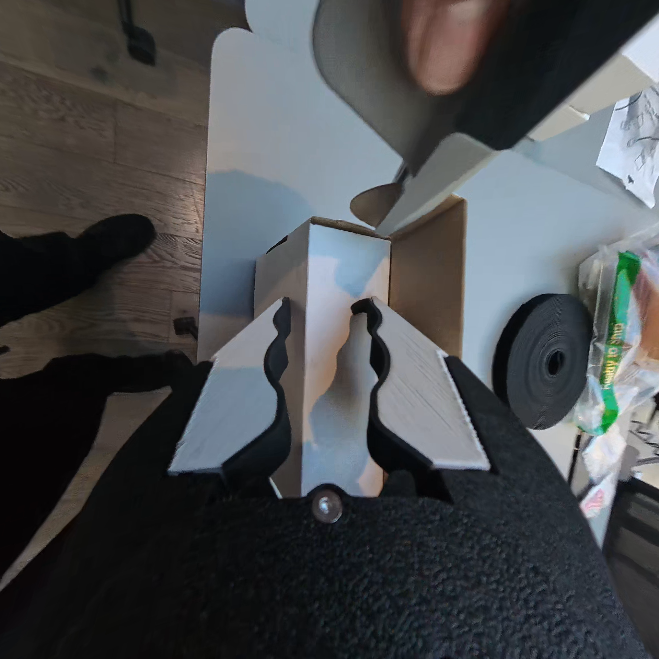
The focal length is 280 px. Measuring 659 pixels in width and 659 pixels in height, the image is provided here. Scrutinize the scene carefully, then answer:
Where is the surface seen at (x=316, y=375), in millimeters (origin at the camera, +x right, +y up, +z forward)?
(-7, -23, 138)

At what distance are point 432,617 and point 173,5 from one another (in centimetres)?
126.5

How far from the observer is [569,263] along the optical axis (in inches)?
15.39

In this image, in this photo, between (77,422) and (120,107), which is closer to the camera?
(77,422)

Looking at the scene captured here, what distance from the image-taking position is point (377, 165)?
0.852ft

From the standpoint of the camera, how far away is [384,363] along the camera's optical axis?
97 mm

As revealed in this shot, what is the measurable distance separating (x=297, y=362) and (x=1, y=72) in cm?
111.7

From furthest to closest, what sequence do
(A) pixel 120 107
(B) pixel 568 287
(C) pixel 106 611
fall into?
(A) pixel 120 107
(B) pixel 568 287
(C) pixel 106 611

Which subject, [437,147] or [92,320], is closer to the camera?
[437,147]

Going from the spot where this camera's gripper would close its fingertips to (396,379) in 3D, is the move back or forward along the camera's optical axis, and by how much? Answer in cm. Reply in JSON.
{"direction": "back", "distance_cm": 6.7}

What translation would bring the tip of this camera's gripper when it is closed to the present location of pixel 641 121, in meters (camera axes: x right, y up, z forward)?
(0.474, 0.302, 0.267)

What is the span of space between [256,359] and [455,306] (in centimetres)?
8.4

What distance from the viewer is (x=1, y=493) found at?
0.221 meters

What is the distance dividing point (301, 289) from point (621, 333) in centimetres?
47.0

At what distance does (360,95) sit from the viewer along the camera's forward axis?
0.080 meters

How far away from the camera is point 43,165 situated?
2.325ft

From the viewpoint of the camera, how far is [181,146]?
0.818m

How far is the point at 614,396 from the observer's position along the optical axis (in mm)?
407

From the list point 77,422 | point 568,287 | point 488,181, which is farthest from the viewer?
point 568,287

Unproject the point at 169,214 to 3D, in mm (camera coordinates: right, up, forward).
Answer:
(-480, 346, 828)

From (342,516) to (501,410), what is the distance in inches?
2.08

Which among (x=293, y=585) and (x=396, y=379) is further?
(x=396, y=379)

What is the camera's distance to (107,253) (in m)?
0.716

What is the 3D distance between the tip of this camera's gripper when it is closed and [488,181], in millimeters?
287

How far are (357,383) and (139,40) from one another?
107.2 centimetres

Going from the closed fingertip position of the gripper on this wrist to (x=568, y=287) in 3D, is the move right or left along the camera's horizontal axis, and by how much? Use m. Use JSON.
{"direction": "right", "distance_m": 0.342}

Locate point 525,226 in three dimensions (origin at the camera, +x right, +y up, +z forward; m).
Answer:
(0.246, 0.129, 0.347)
